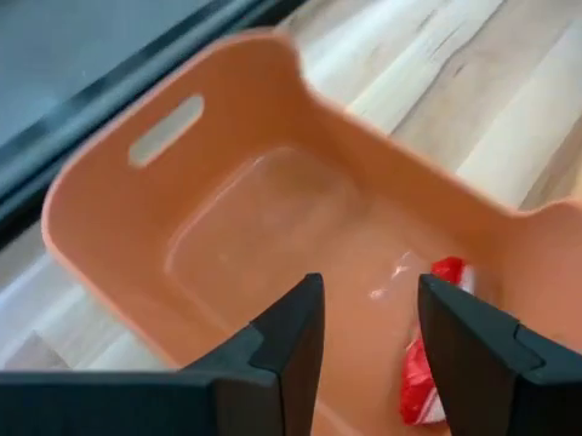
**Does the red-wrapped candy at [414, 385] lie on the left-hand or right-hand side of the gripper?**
right

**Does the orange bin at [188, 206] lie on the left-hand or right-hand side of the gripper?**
left

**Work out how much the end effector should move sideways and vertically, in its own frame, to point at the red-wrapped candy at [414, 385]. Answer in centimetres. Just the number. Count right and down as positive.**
(2.5, 7.8)

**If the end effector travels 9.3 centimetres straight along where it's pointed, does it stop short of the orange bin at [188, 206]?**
yes

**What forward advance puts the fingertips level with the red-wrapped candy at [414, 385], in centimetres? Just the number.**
4.8

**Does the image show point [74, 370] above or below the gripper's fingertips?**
below

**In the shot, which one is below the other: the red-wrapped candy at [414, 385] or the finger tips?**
the red-wrapped candy at [414, 385]

